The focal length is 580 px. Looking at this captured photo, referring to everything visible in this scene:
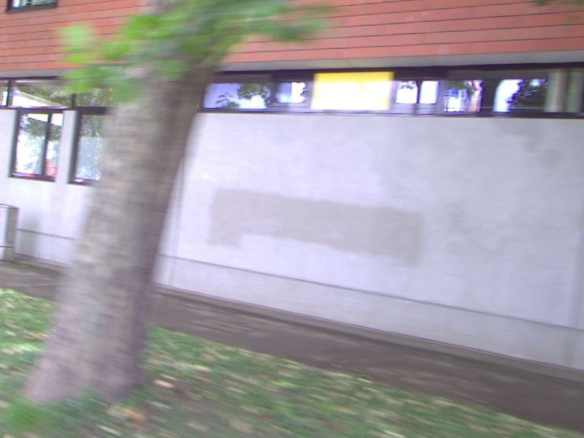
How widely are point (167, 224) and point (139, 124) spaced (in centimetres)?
57

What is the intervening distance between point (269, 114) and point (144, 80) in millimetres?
6996

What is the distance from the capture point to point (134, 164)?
10.5ft

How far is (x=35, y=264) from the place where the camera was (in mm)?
11695

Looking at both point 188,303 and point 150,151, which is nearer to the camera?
point 150,151

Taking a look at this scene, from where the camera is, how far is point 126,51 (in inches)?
100

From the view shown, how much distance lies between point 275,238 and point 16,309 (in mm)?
4619

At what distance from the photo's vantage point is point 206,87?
134 inches

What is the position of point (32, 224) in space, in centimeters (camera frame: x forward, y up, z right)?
(1240, -11, -581)

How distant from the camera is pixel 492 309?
8419 mm

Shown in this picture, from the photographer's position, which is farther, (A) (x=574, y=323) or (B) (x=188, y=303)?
(B) (x=188, y=303)

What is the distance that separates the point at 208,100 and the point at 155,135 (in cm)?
40

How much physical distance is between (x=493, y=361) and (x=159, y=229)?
5987 mm

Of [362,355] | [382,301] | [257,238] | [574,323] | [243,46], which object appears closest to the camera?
[243,46]

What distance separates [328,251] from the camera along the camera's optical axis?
31.1ft

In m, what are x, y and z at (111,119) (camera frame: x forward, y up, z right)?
(3.25, 0.55, -1.04)

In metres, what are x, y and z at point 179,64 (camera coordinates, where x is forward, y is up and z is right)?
(3.20, 0.83, -0.63)

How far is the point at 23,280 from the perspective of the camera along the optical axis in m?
9.52

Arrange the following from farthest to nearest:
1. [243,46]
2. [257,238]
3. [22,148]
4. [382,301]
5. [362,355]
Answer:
[22,148]
[257,238]
[382,301]
[362,355]
[243,46]

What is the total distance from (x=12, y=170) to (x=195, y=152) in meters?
11.2

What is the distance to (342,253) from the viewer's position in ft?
30.7

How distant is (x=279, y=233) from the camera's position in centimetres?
983

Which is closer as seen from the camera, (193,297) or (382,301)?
(382,301)
